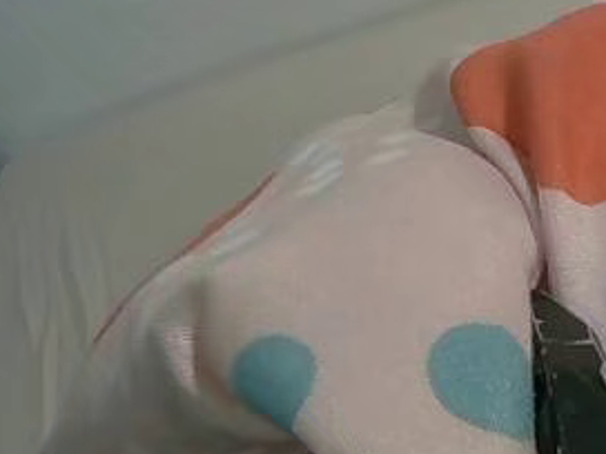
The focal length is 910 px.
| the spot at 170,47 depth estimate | 89.4 cm. |
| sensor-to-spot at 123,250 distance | 75.9 cm. |
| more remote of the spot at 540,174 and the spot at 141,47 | The spot at 141,47. |
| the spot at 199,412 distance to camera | 10.0 cm. |
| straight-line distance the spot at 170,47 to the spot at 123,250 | 23.4 cm. |
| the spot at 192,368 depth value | 9.8 cm. |
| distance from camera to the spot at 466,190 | 10.6 cm. |
